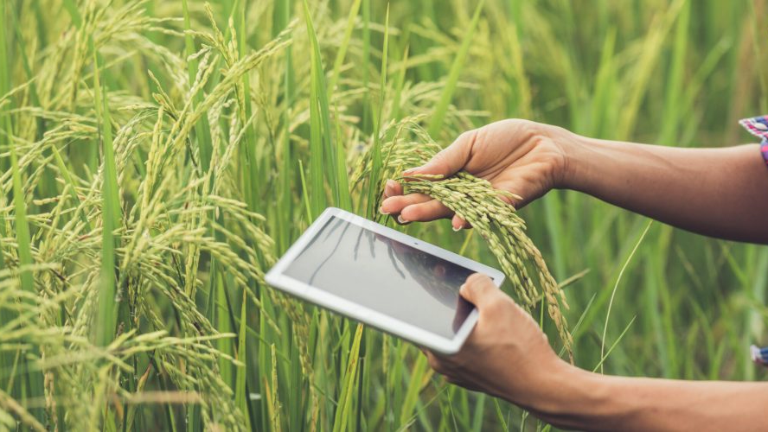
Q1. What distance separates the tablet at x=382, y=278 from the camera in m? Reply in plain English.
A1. About 1.38 meters from the camera.

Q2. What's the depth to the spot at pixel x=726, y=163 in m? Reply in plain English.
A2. I'd say 1.62 meters.

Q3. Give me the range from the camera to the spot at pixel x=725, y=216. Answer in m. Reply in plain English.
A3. I'd say 1.63 meters.

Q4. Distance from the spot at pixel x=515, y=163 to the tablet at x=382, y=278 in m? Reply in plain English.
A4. Approximately 0.29 meters.

